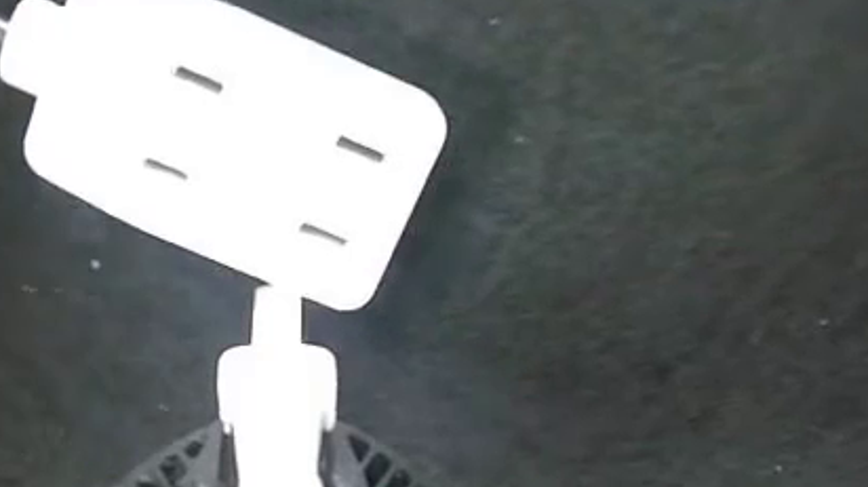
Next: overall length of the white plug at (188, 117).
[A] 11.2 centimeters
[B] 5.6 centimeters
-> [B] 5.6 centimeters
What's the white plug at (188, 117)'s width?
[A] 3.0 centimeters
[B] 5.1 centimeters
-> [A] 3.0 centimeters
